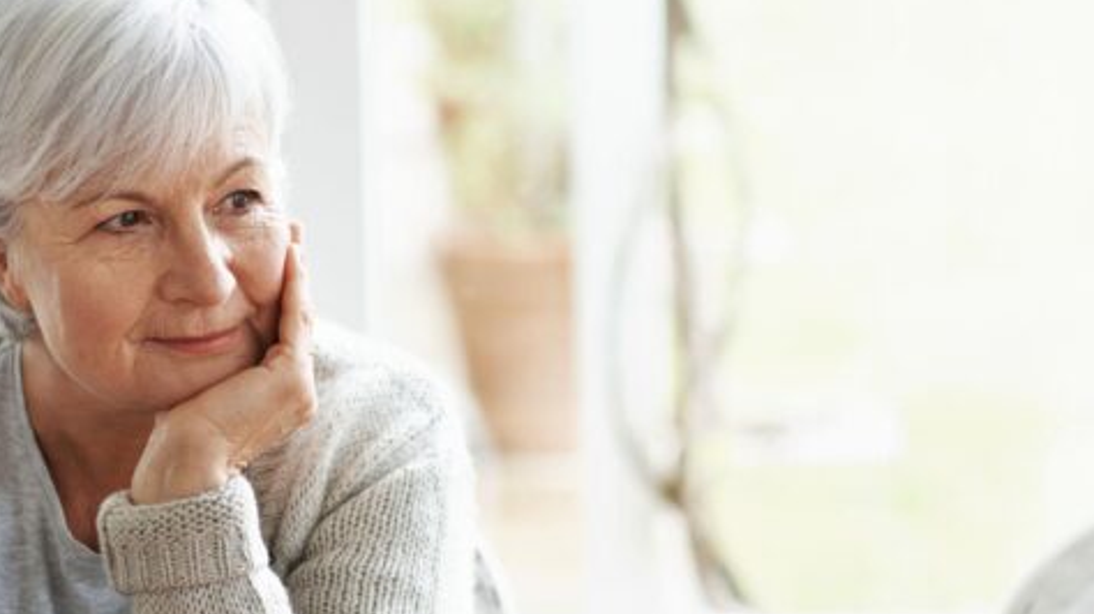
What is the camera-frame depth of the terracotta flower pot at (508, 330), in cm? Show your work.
Opposite edges: (503, 237), (512, 454)
Actual size parallel to the image plane ≈ 27.7 cm
Size in the image = sqrt((512 - 503)^2 + (454 - 237)^2) = 217 px
Focal length ≈ 2200 px
Distance = focal length * actual size / size in the image = 2200 * 27.7 / 217 = 280.8 cm
